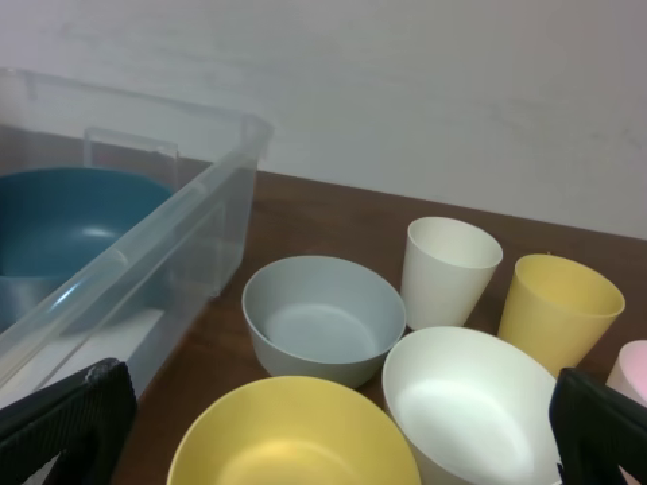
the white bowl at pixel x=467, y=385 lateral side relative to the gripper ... right
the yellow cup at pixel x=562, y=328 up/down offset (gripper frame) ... 10.7 centimeters down
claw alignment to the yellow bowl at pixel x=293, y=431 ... 2.6 centimeters to the left and 14.3 centimeters down
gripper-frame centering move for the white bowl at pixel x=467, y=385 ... 9.5 centimeters to the right and 15.8 centimeters down
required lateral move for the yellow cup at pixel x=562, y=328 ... right
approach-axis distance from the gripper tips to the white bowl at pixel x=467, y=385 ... 17.5 centimeters
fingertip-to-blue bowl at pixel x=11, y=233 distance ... 36.8 centimeters
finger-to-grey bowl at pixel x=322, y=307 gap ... 28.7 centimeters
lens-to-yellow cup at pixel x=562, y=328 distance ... 29.8 centimeters
